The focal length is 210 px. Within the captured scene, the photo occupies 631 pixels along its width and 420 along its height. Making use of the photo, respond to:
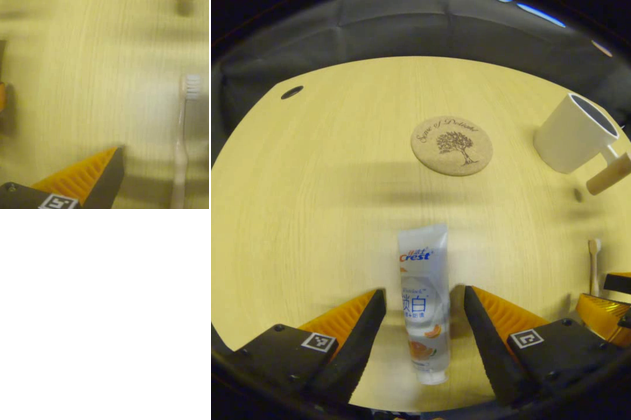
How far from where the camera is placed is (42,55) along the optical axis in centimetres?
20.4

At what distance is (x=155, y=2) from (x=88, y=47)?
0.074 m

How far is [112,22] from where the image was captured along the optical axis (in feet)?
0.579

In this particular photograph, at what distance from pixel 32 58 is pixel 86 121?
0.093m

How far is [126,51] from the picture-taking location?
17.2cm

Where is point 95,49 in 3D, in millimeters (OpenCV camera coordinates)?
(-9, -53, 183)

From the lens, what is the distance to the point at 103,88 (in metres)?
0.181

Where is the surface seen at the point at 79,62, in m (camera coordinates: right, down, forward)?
(-0.024, -0.042, 0.189)

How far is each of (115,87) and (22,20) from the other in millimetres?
143

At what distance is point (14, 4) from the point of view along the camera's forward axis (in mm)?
223

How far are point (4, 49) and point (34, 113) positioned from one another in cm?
9.4

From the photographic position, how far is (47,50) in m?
0.201

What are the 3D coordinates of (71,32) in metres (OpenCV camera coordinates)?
(-0.033, -0.074, 0.191)

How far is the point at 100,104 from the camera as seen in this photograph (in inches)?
7.15

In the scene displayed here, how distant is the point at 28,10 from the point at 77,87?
12.1cm

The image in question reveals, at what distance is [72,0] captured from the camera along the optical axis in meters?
0.192

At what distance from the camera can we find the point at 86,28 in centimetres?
18.6
